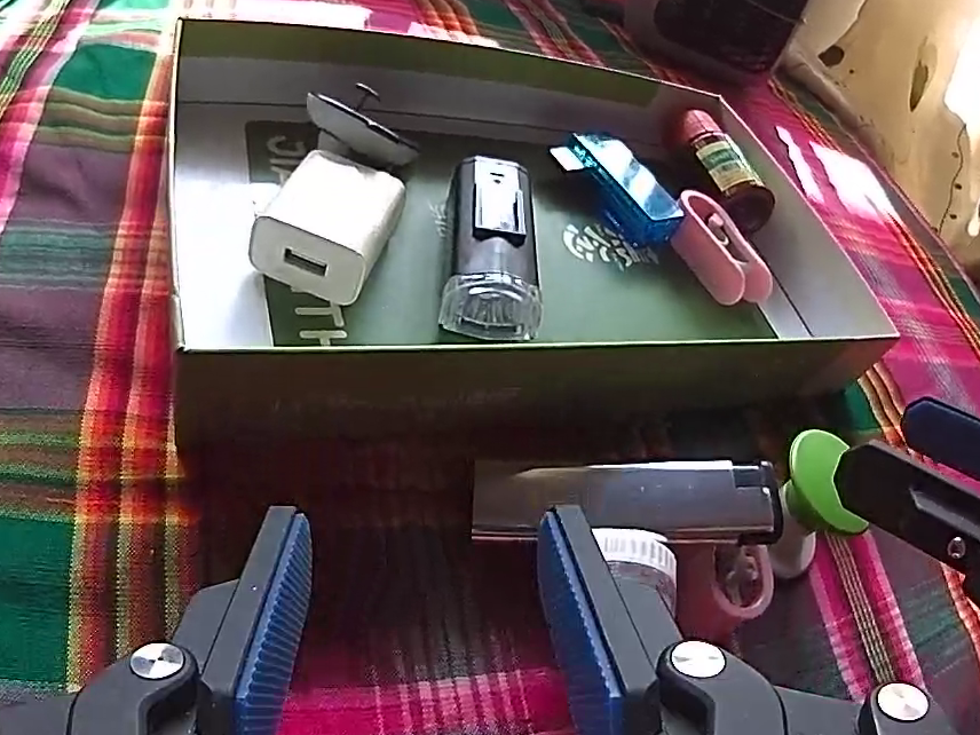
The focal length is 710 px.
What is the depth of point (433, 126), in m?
0.268
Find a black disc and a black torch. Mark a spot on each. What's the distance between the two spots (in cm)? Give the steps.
Black disc: pixel (361, 123), depth ≈ 20.8 cm
Black torch: pixel (492, 246), depth ≈ 19.7 cm
Gap in the image plane ≈ 5.6 cm
Depth gap = 20.8 − 19.7 = 1.1 cm
Total distance = √(gap in the image plane² + depth gap²) = √(5.6² + 1.1²) = 5.7 cm
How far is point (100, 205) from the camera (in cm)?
20.0
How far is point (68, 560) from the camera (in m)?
0.132
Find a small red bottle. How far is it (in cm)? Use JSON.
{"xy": [721, 151], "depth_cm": 27.2}
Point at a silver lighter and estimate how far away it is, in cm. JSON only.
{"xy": [622, 500], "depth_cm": 15.8}
